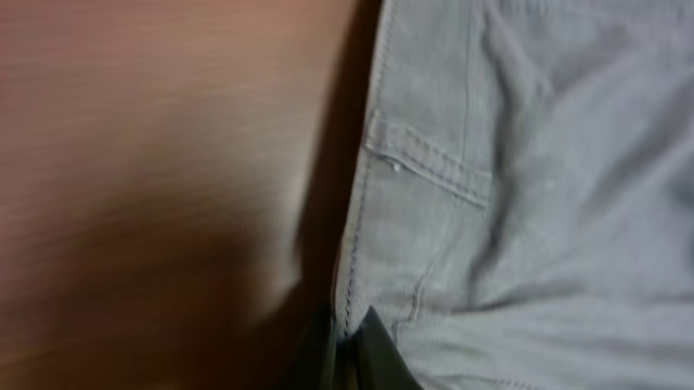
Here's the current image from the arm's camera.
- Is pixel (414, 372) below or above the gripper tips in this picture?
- Pixel (414, 372) appears below the gripper tips in the picture.
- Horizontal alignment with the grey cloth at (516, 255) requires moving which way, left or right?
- Right, I think.
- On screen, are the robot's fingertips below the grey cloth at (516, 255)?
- Yes.
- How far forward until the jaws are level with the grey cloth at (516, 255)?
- It's 39 mm.
